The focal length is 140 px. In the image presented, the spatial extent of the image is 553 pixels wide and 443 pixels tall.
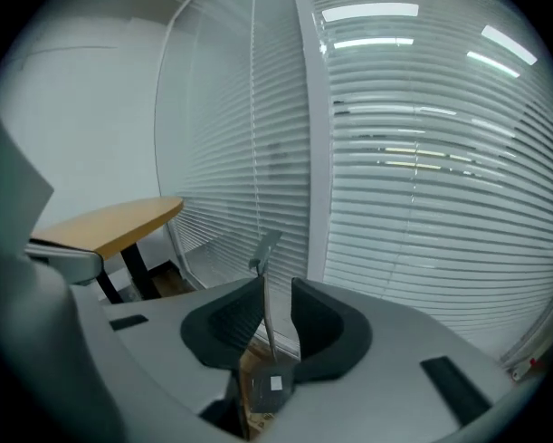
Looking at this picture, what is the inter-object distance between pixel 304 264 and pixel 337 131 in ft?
1.02

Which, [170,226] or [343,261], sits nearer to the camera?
[343,261]

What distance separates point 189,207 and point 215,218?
0.23m

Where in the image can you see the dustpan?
(266, 384)

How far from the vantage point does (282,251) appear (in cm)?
37.7

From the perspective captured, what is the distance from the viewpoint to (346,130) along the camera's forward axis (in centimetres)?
20.4

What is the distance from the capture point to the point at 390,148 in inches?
6.94

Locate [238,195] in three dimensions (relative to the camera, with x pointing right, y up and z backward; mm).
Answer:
(-114, 78, -401)

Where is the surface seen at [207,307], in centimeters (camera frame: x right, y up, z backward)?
(-3.8, -4.8, -6.5)

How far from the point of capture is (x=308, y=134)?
24.5cm

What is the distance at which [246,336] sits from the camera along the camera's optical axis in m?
0.09

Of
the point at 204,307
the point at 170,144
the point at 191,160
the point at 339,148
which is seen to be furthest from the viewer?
the point at 170,144

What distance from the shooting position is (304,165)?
0.27 m

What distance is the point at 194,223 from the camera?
63.5 centimetres

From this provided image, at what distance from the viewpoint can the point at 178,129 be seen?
47.9cm

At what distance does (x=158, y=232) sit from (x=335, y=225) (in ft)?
4.19

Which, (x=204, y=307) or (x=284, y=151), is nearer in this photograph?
(x=204, y=307)

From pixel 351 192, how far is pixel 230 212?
0.36m
